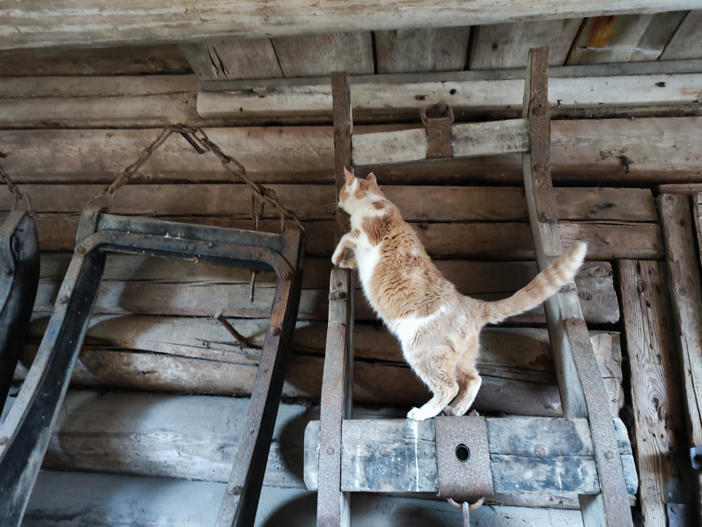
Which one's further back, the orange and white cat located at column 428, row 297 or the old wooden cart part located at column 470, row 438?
the orange and white cat
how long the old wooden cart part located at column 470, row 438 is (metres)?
0.555m
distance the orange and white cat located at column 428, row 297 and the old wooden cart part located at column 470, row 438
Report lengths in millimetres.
272mm
